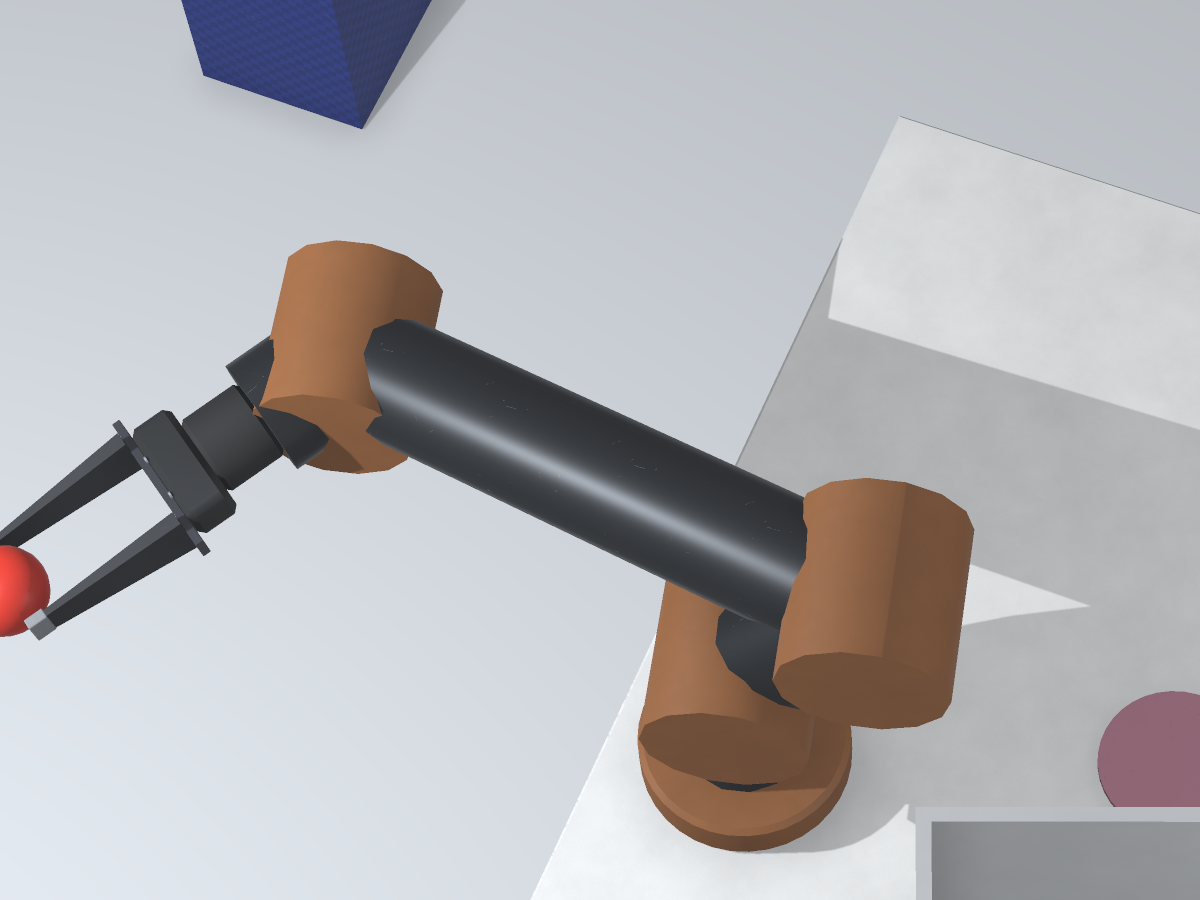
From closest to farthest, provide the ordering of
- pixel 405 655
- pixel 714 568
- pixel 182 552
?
pixel 714 568, pixel 182 552, pixel 405 655

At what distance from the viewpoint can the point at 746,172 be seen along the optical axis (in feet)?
12.146

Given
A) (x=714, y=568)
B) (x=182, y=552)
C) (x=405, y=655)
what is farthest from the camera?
(x=405, y=655)

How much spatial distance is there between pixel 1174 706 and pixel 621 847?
15.04 inches

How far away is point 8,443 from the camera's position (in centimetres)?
362.5

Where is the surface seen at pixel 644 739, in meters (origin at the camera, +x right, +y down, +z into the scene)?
(0.028, 0.184, 2.523)

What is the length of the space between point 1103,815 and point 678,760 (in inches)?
10.97

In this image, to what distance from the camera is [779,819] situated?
2.609m

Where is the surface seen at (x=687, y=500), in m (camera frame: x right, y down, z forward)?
(0.054, 0.031, 2.461)

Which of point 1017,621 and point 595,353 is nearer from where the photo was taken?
point 1017,621

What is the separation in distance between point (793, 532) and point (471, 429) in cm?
24.3

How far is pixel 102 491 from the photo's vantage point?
104.98 inches

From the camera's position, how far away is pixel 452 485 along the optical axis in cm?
357.1

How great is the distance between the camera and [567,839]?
265.1cm

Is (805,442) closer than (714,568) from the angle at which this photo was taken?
No

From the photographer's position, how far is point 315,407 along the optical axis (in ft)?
8.519

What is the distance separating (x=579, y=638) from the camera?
3490 millimetres

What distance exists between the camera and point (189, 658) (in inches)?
138.17

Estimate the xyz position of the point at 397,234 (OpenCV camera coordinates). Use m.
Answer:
(-0.189, -0.201, 3.699)

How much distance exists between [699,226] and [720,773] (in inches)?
47.25

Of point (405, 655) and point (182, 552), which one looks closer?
point (182, 552)

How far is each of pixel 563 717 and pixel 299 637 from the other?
0.250 meters

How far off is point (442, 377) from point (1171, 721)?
54.2 centimetres
